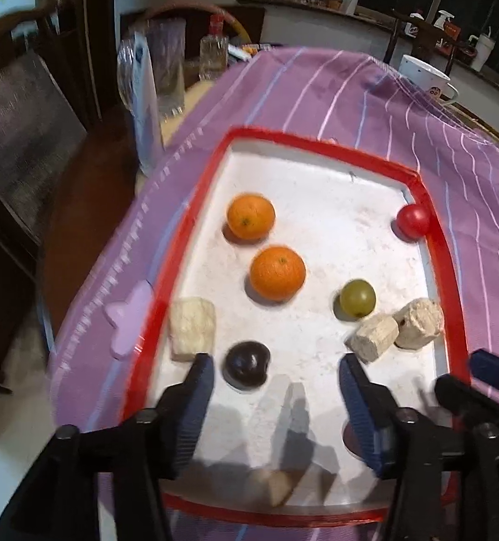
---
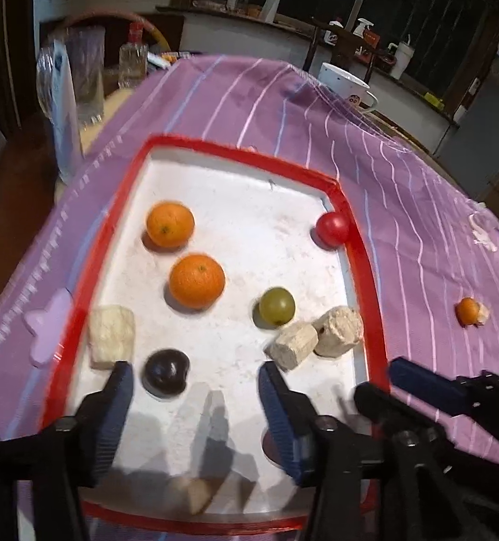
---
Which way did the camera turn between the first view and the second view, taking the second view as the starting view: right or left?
Left
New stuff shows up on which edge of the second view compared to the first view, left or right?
Right
